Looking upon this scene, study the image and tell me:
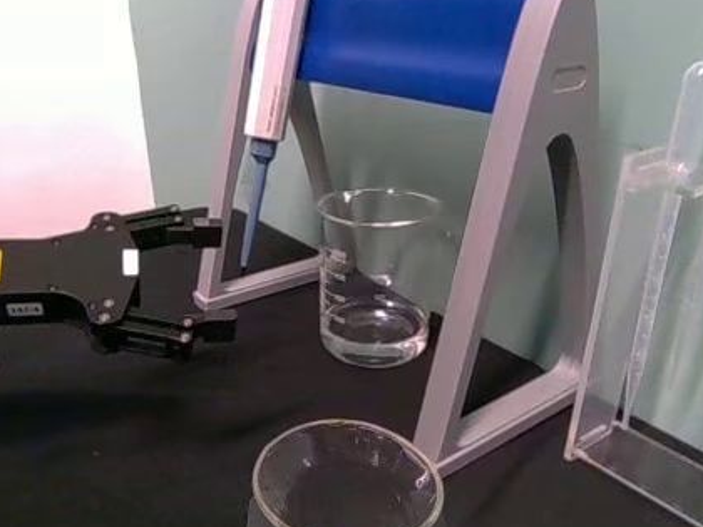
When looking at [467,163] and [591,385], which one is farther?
[467,163]

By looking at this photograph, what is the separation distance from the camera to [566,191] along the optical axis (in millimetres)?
391

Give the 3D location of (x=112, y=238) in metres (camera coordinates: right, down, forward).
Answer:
(-0.135, -0.014, 0.369)

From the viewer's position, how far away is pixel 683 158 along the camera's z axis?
0.333 meters

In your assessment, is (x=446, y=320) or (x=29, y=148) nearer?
(x=446, y=320)

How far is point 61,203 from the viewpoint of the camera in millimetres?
1008

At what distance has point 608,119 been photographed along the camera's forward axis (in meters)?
0.424

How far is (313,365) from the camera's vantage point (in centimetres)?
49.9

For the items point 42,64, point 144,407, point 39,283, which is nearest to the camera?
point 39,283

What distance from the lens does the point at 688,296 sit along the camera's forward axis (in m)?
0.397

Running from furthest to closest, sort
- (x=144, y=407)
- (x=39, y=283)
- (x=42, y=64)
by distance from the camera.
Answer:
(x=42, y=64), (x=144, y=407), (x=39, y=283)

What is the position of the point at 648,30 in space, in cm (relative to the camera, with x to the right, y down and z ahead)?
(16.8, -13.1, 39.1)

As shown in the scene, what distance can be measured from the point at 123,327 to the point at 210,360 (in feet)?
0.571

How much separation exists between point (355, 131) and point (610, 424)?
346 millimetres

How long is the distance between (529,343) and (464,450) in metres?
0.148

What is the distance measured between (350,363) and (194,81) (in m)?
0.520

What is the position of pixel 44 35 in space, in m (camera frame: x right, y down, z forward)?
(-0.431, -0.319, 0.921)

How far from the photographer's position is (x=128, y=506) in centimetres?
35.4

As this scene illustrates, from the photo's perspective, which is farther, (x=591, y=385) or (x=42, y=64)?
(x=42, y=64)

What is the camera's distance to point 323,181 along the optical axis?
637 mm

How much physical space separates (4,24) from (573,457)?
0.897 meters

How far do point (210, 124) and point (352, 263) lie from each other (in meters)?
0.465

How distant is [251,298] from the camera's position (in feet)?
1.984
